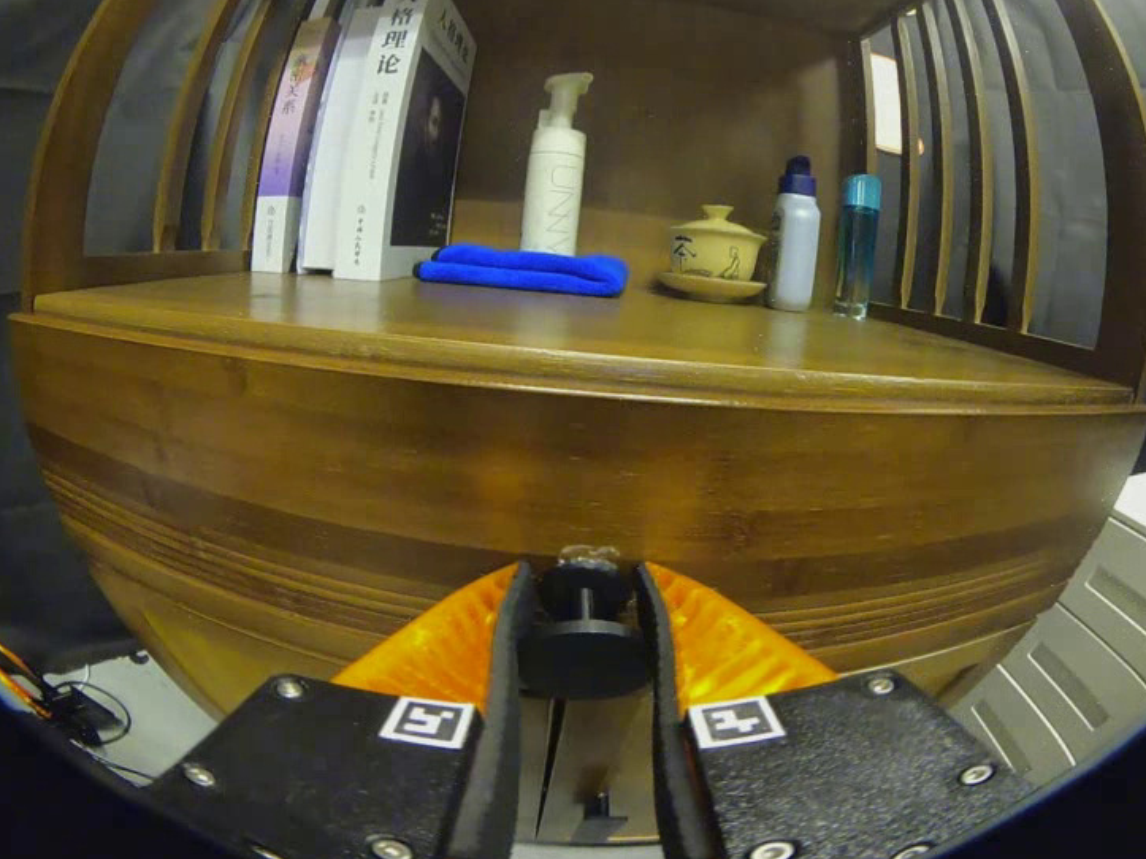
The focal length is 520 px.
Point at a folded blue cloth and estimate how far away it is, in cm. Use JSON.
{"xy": [522, 271], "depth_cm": 34.0}
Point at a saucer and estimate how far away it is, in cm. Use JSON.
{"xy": [714, 289], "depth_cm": 37.9}
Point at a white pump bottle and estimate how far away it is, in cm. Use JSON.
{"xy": [555, 168], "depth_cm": 36.7}
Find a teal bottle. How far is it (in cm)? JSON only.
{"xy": [856, 243], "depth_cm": 39.8}
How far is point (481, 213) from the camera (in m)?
0.47
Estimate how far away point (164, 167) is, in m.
0.21
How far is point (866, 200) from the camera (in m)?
0.38
